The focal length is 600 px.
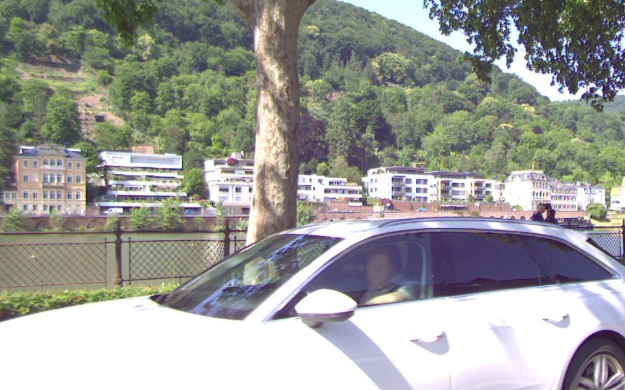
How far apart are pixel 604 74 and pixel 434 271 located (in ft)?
60.6

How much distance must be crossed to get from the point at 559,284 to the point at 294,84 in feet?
17.9

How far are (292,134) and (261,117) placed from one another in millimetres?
476

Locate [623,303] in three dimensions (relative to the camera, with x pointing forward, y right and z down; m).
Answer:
(3.88, 2.12, 0.71)

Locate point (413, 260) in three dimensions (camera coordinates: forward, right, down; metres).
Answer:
(3.41, 0.59, 0.36)

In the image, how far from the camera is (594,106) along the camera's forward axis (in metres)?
22.8

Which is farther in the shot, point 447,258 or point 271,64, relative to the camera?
point 271,64

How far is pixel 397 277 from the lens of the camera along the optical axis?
3.25 metres

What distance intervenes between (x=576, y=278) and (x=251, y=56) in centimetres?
571

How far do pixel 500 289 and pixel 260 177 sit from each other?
518 centimetres

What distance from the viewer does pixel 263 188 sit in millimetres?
8214

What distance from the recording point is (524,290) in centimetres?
354

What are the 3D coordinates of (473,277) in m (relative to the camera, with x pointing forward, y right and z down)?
(3.79, 1.05, 0.51)

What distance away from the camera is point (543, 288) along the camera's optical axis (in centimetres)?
363

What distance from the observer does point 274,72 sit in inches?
324

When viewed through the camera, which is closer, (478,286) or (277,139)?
(478,286)

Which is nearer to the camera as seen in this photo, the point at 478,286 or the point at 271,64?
the point at 478,286

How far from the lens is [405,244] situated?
3339 mm

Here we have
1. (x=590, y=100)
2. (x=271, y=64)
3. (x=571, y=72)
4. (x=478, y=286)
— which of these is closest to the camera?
(x=478, y=286)

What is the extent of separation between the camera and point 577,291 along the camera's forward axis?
12.3 ft

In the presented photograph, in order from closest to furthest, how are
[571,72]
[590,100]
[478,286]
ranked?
1. [478,286]
2. [571,72]
3. [590,100]

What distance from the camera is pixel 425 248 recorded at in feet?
11.2

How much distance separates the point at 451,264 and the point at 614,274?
3.92 feet
